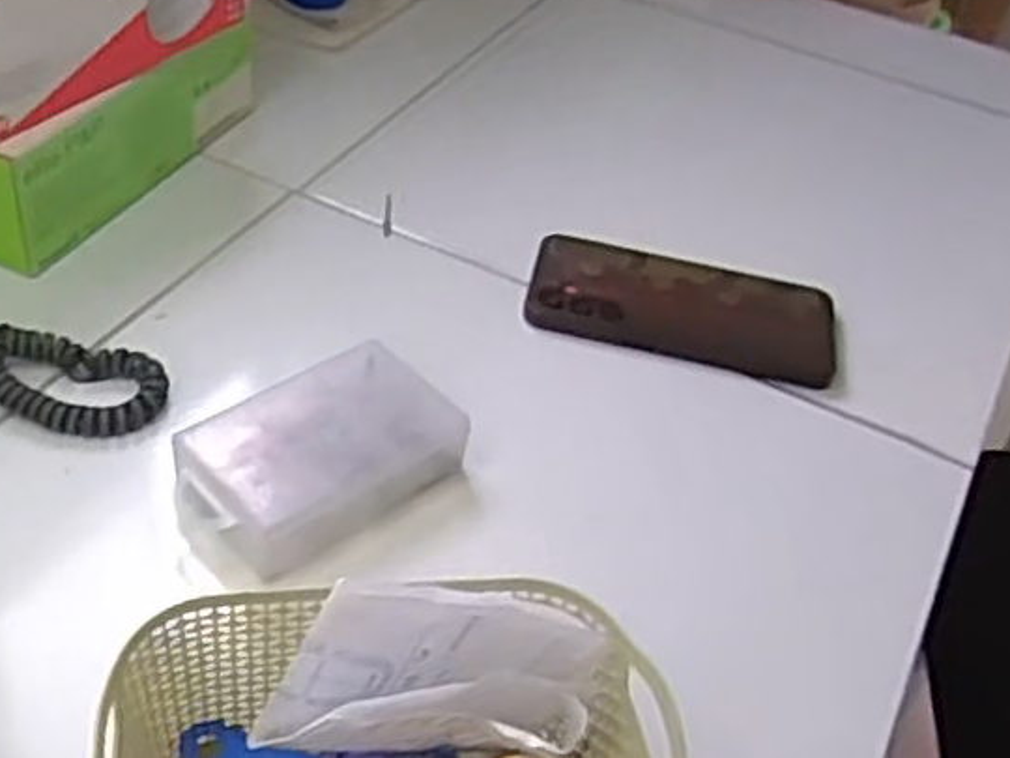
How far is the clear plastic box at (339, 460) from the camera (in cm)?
53.7
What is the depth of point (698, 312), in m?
0.66
